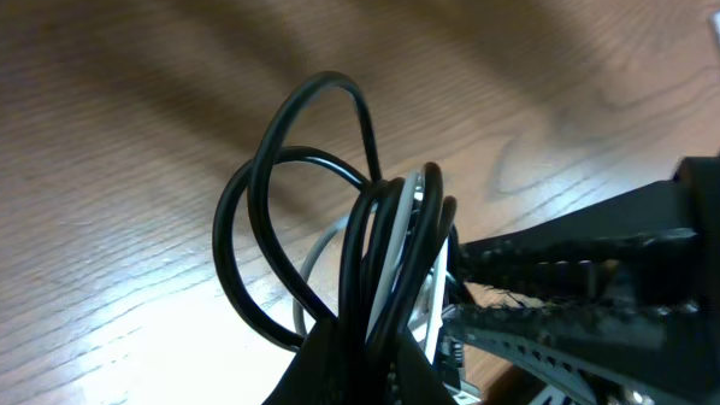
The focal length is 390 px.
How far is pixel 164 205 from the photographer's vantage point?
0.21 m

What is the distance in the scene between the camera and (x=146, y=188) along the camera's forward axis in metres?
0.20

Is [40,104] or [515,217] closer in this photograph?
[40,104]

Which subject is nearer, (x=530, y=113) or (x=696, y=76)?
(x=530, y=113)

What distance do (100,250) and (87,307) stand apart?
3.0 centimetres

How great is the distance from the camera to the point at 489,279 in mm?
153

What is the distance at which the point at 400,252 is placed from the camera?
9.6cm

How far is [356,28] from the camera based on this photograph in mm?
257

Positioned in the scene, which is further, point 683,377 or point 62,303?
point 62,303

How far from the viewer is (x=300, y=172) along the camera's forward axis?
0.24 meters

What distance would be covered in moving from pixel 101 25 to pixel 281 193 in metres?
0.12

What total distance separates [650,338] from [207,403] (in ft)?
0.74

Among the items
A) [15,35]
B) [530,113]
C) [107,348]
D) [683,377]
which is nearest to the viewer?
[683,377]

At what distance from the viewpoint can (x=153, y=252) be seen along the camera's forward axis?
208 mm

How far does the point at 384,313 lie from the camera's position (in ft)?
0.28

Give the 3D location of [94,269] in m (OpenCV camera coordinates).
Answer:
(-0.133, 0.034, 0.195)

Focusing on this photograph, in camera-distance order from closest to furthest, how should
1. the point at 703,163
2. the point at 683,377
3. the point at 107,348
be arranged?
the point at 683,377 → the point at 703,163 → the point at 107,348

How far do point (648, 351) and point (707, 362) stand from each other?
0.01m

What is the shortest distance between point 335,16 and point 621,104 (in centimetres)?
34.1

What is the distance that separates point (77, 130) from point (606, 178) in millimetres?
457

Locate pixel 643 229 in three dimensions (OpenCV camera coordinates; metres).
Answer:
(0.080, 0.008, 0.109)

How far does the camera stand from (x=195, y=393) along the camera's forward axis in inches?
8.81

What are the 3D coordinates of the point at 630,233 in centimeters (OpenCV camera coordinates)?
(7.8, 0.9, 11.1)
